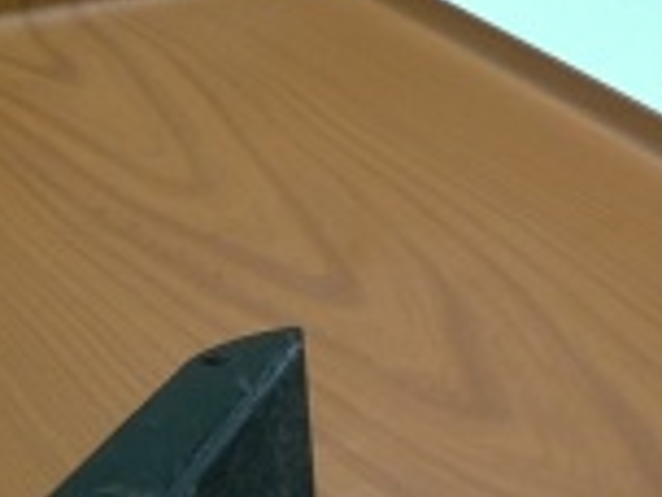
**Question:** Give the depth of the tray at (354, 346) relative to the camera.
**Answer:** approx. 23.0 centimetres

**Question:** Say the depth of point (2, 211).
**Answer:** approx. 27.3 centimetres

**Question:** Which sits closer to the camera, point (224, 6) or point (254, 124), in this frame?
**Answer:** point (254, 124)

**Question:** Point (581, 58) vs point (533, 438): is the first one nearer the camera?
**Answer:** no

